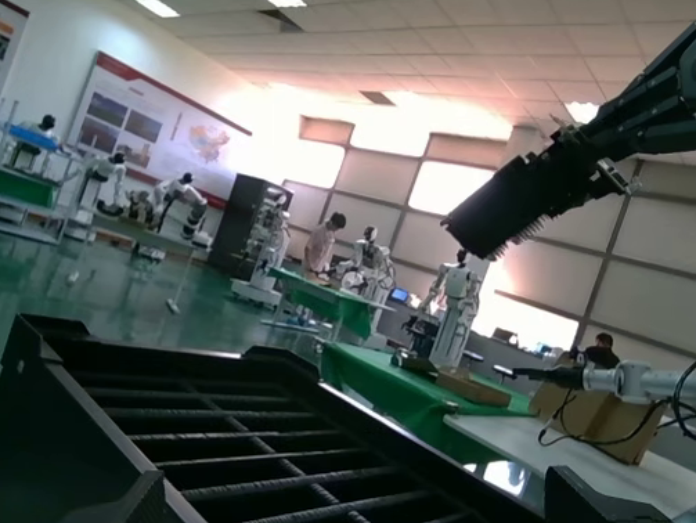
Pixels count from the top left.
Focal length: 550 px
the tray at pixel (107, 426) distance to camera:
1 foot
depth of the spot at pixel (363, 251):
21 feet
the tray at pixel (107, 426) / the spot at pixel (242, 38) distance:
25 feet
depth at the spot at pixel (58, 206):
21 feet
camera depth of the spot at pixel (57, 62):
22 feet
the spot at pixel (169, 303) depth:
17 feet
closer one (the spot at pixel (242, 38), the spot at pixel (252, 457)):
the spot at pixel (252, 457)
